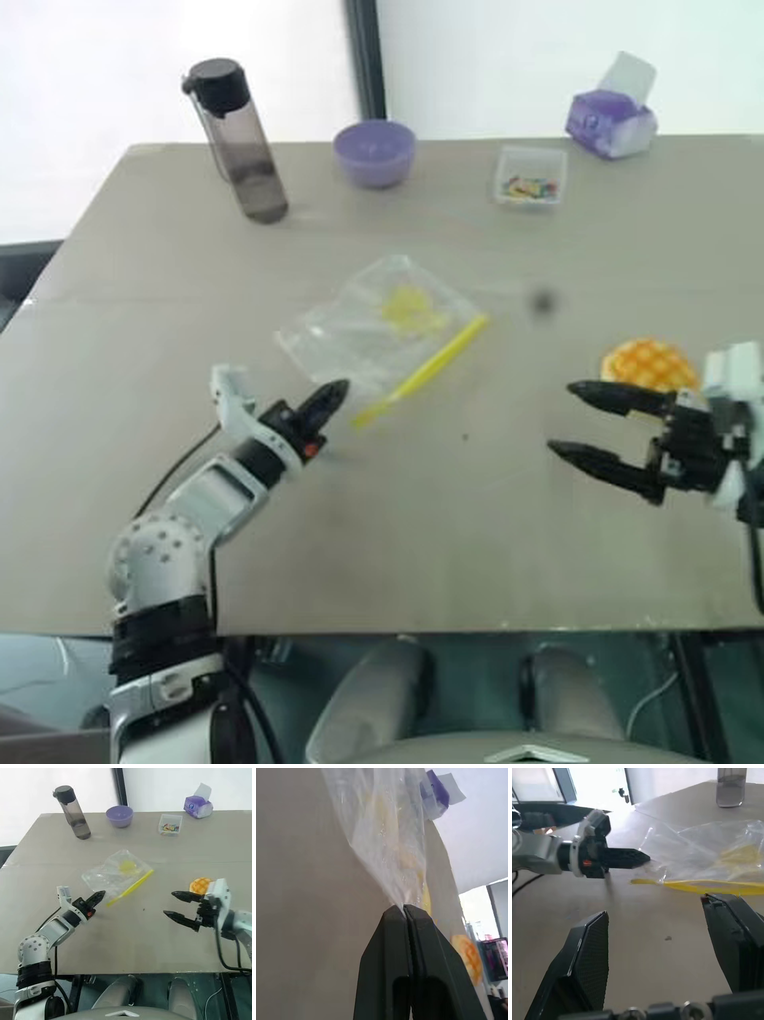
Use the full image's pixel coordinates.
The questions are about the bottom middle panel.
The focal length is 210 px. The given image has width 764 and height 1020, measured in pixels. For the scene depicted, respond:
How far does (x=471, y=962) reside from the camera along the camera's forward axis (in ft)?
1.220

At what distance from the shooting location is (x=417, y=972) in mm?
60

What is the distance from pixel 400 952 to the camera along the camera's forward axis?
2.50 inches

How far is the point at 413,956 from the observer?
65 millimetres

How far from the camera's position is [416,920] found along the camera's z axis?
0.077 meters

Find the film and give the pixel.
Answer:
(383, 831)

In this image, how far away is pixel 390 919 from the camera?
7.8 centimetres

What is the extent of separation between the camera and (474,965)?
1.224ft
